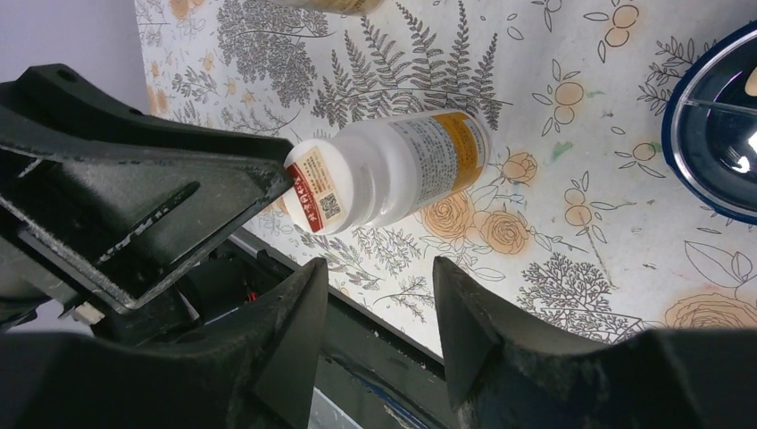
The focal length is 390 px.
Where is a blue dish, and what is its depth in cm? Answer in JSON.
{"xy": [711, 112], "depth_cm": 14.4}
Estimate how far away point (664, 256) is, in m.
0.18
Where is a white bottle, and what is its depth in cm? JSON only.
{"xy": [371, 173], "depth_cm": 15.3}
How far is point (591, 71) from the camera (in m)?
0.18
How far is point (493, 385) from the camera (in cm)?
6.9
